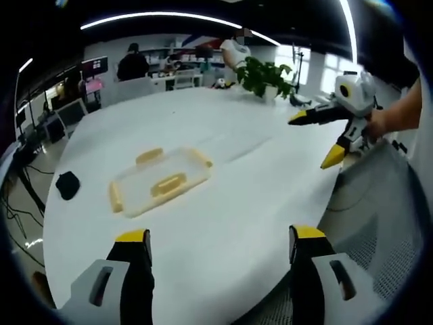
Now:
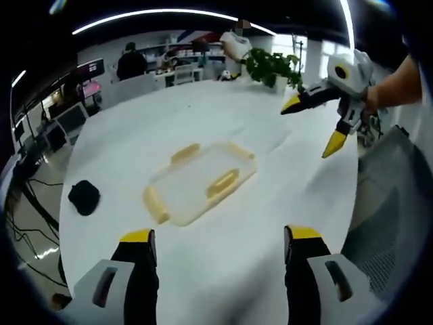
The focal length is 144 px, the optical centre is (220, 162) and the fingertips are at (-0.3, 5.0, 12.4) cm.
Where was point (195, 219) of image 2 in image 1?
[141, 213]
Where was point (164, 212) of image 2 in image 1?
[117, 204]
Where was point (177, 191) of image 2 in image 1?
[135, 188]
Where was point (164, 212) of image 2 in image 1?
[118, 204]
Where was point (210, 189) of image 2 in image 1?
[154, 188]
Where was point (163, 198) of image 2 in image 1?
[122, 192]
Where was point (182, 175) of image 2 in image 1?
[143, 175]
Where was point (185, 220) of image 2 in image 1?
[131, 212]
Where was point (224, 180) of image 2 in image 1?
[168, 182]
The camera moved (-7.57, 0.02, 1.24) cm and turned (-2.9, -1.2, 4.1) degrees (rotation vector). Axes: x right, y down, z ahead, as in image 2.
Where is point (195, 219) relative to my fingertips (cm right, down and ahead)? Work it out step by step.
In image 1: (141, 213)
Lens distortion: too large to triangulate
Depth by eye: about 18.0 cm
Right of the camera: about -3.3 cm
Down from the camera: about 7.5 cm
Offset = (right, down, depth) - fingertips = (-3.3, 7.5, 18.0) - (-0.3, 5.0, 12.4) = (-3.0, 2.5, 5.6) cm
Between the fingers? no
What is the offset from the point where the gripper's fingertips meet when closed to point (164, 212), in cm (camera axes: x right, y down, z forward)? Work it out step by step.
In image 1: (117, 204)
Lens distortion: too large to triangulate
Depth by eye: about 17.2 cm
Right of the camera: about -7.4 cm
Down from the camera: about 6.6 cm
Offset = (right, down, depth) - fingertips = (-7.4, 6.6, 17.2) - (-0.3, 5.0, 12.4) = (-7.1, 1.6, 4.8) cm
Between the fingers? no
